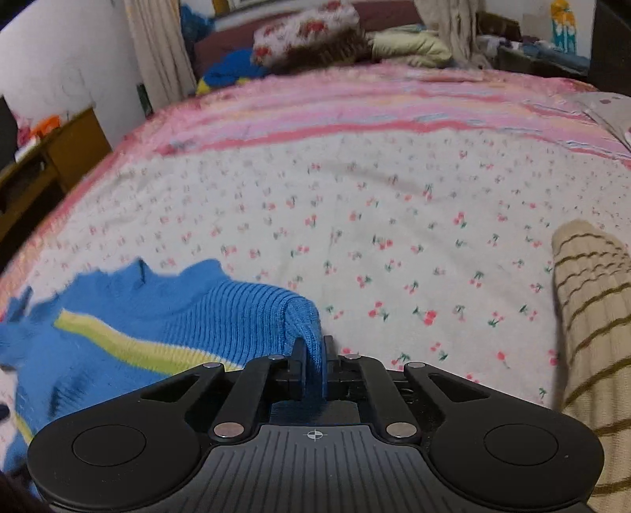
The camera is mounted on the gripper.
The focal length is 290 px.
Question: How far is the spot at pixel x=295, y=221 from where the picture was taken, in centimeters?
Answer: 31.0cm

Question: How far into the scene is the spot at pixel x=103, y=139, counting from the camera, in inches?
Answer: 43.9in

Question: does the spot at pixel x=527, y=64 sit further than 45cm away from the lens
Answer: Yes

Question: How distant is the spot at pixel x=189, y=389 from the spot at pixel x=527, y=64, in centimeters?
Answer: 163.4cm

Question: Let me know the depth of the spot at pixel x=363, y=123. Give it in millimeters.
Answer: 459mm

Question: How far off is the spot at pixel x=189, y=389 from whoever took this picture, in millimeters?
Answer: 75mm

